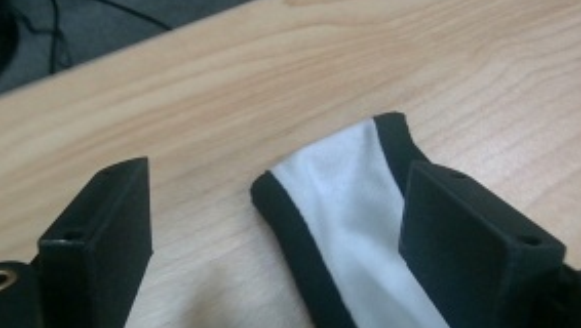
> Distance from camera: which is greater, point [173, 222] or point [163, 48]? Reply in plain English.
point [163, 48]
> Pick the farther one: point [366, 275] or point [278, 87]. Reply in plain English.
Probably point [278, 87].
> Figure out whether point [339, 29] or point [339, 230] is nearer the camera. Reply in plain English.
Closer: point [339, 230]
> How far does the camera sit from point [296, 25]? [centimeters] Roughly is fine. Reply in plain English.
About 17 centimeters.
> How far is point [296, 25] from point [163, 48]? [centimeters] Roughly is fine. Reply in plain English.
Around 5 centimeters.
